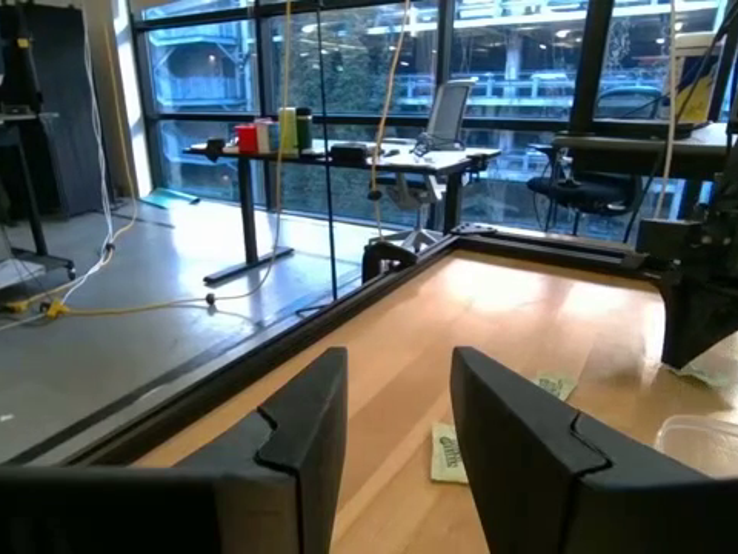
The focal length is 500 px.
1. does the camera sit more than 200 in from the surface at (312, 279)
No.
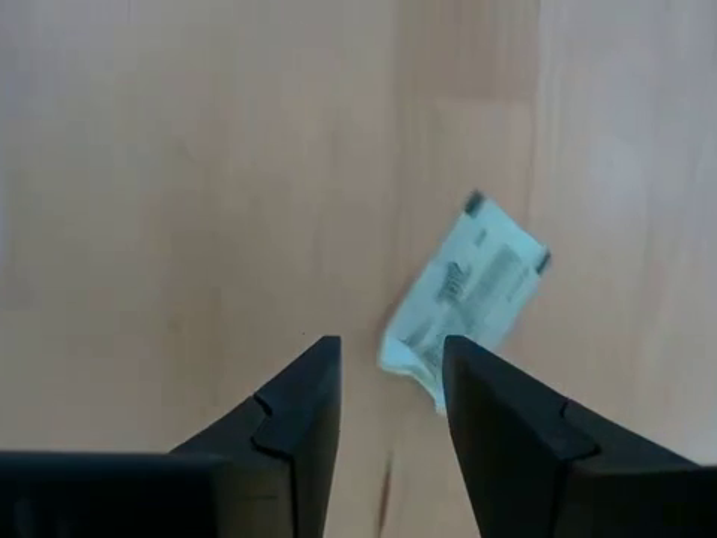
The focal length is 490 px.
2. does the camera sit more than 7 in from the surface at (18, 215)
No.
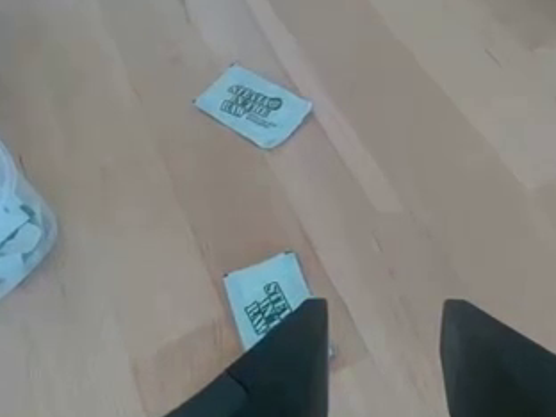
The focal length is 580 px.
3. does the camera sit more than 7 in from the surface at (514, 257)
Yes.
